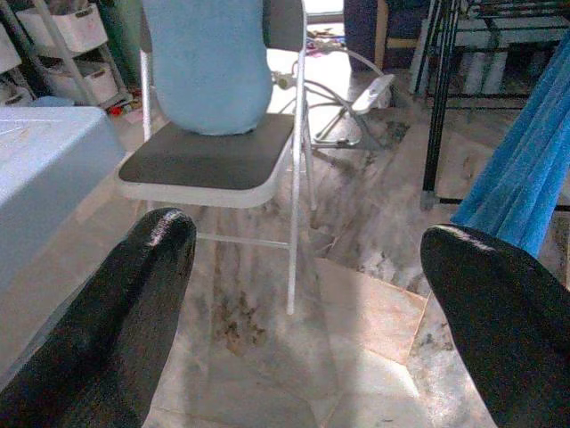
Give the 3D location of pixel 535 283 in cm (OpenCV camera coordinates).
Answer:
(4.6, 1.3, 6.8)

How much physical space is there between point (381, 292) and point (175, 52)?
2.659ft

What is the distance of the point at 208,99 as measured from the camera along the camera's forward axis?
2.932ft

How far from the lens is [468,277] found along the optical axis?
82 millimetres

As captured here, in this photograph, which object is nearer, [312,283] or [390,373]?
[390,373]

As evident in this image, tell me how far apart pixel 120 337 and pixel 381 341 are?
0.91 metres

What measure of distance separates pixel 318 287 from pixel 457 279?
94.9cm

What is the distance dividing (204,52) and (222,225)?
55.7 cm

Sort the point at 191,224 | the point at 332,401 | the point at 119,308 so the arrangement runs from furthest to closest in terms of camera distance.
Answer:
the point at 332,401 > the point at 191,224 > the point at 119,308

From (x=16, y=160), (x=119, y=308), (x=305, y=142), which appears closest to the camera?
(x=119, y=308)

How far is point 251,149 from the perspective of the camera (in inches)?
34.73

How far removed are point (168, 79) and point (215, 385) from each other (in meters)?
0.75

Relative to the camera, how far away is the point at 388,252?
42.85 inches

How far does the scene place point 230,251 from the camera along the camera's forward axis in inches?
44.84

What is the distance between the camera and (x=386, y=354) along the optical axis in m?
0.86

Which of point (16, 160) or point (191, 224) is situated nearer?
point (191, 224)

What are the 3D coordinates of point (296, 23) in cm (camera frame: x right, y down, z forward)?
(1.5, -42.0, 80.5)

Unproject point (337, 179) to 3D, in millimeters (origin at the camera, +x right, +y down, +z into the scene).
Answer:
(183, -125, 1366)

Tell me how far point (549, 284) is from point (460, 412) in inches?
34.03

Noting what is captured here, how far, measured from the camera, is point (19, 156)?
29.3 centimetres

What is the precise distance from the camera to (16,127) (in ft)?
1.08

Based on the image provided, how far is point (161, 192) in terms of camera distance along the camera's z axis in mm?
805

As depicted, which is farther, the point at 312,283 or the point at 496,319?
the point at 312,283
